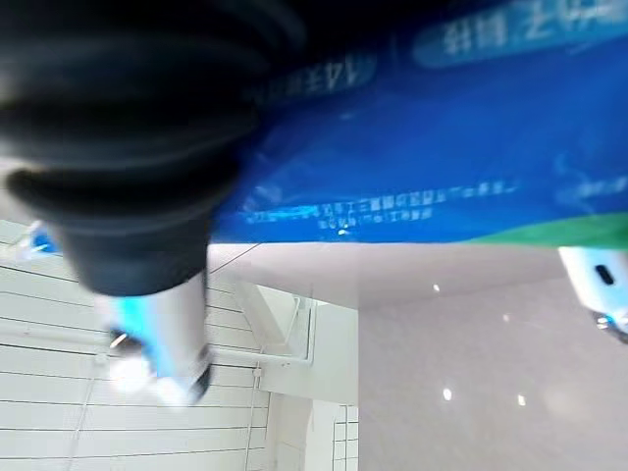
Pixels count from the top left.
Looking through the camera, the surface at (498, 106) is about 103 mm away.
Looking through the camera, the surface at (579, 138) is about 104 mm away.
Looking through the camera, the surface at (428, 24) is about 96 mm away.
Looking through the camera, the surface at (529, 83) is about 95 mm away.
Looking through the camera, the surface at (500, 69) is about 95 mm away.
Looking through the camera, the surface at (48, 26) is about 104 mm away.
